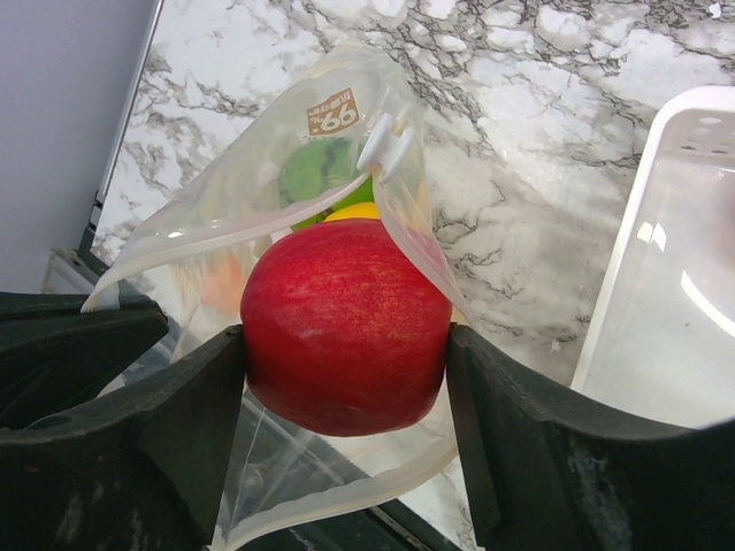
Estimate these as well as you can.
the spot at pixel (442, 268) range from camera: 14 cm
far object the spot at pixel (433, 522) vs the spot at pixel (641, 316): The spot at pixel (433, 522)
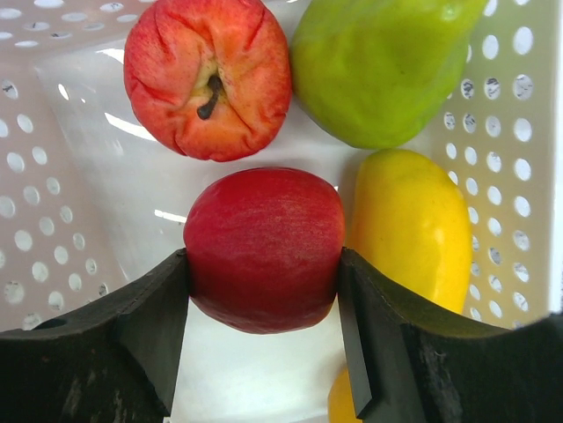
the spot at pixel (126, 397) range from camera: 5 cm
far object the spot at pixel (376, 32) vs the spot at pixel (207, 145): The spot at pixel (207, 145)
